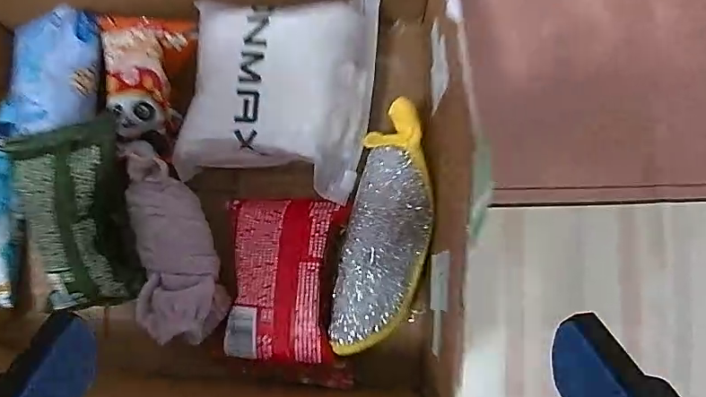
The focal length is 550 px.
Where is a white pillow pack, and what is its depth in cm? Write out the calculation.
Position in the image: (280, 88)
Endpoints: (197, 70), (371, 99)
Size in pixels = √((371 − 197)² + (99 − 70)²) = 176 px
True size ≈ 10.0 cm
Depth = focal length × true size / size in pixels = 550 × 10.0 / 176 = 31.2 cm
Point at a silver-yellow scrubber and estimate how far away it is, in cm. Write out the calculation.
Position in the image: (385, 240)
Endpoints: (360, 352), (417, 110)
Size in pixels = √((417 − 360)² + (352 − 110)²) = 249 px
True size ≈ 13.0 cm
Depth = focal length × true size / size in pixels = 550 × 13.0 / 249 = 28.7 cm
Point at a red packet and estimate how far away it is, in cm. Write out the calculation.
Position in the image: (280, 276)
Endpoints: (282, 362), (290, 199)
Size in pixels = √((290 − 282)² + (362 − 199)²) = 163 px
True size ≈ 9.0 cm
Depth = focal length × true size / size in pixels = 550 × 9.0 / 163 = 30.4 cm
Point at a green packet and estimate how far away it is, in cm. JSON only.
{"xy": [71, 214], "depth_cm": 28.5}
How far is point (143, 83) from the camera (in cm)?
32.7
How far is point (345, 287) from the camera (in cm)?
28.3
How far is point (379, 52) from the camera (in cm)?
35.8
